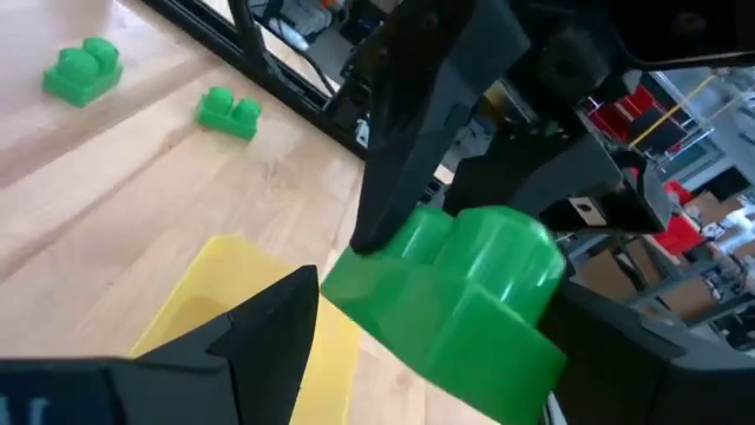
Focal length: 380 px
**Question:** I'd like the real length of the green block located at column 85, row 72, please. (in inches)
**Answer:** 2.6

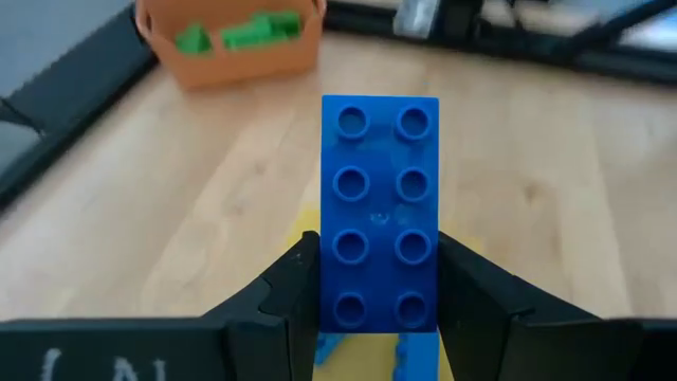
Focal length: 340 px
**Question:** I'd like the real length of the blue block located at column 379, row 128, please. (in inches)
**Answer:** 2.5

